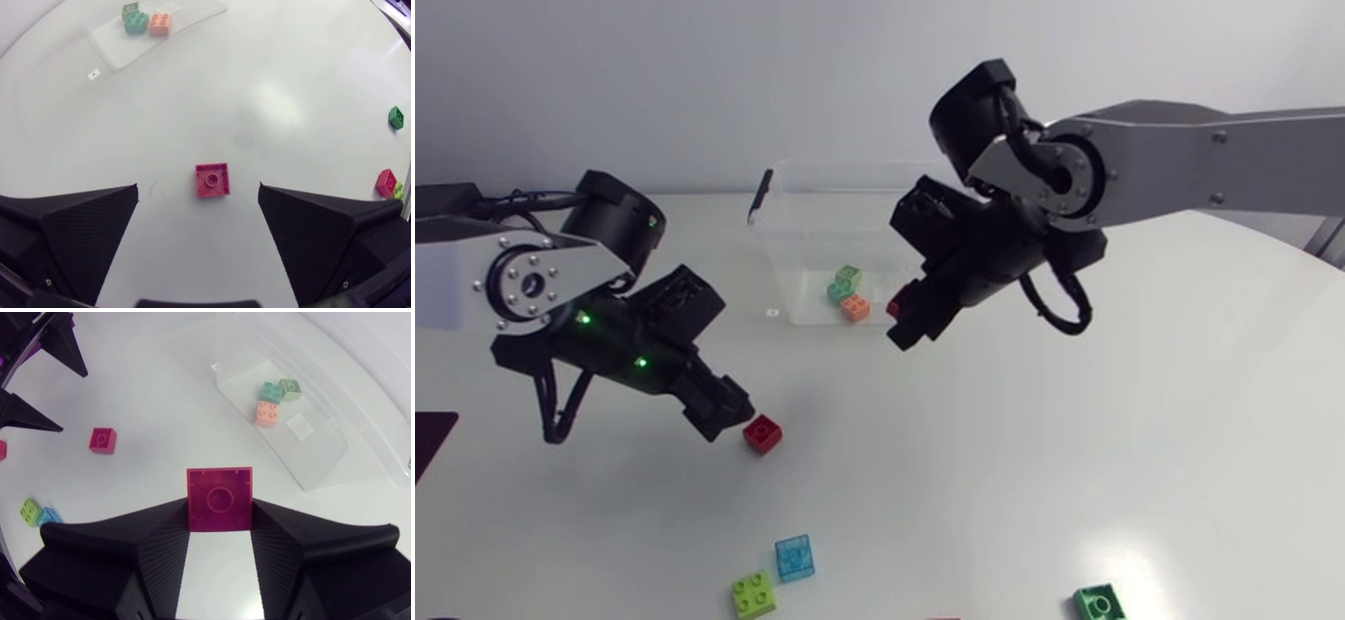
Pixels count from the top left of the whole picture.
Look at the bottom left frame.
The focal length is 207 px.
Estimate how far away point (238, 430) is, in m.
0.302
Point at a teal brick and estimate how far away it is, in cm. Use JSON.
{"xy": [272, 390], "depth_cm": 31.3}
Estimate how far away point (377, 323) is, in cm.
33.4
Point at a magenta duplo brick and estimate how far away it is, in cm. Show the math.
Location: (220, 498)
Edges: (188, 500), (253, 498)
Apparent size = sqrt((253 - 188)^2 + (500 - 498)^2) = 65 px
Physical size: about 3.1 cm
Depth = focal length * physical size / apparent size = 207 * 3.1 / 65 = 9.9 cm
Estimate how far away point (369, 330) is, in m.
0.367
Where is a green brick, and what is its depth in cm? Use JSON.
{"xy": [290, 388], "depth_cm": 32.1}
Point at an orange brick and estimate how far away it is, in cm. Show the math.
Location: (267, 413)
Edges: (264, 426), (269, 402)
Apparent size = sqrt((269 - 264)^2 + (426 - 402)^2) = 25 px
Physical size: about 3.7 cm
Depth = focal length * physical size / apparent size = 207 * 3.7 / 25 = 30.6 cm
